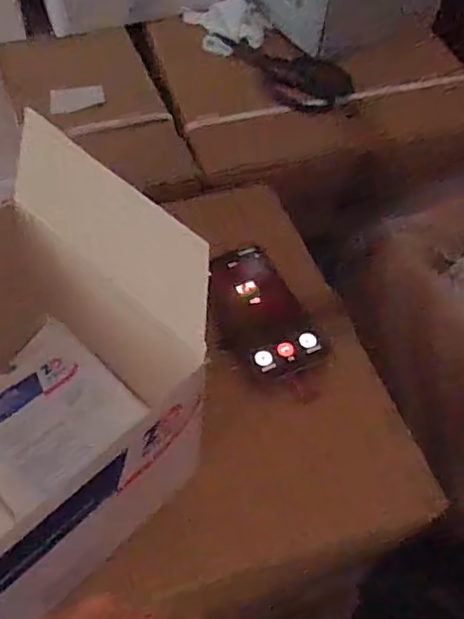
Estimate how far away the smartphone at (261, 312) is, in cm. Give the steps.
Edges: (216, 256), (295, 372)
Physical size parallel to the image plane: about 13.7 cm
Size in the image = sqrt((295 - 216)^2 + (372 - 256)^2) = 140 px
Focal length: about 600 px
Depth = focal length * physical size / size in the image = 600 * 13.7 / 140 = 58.7 cm
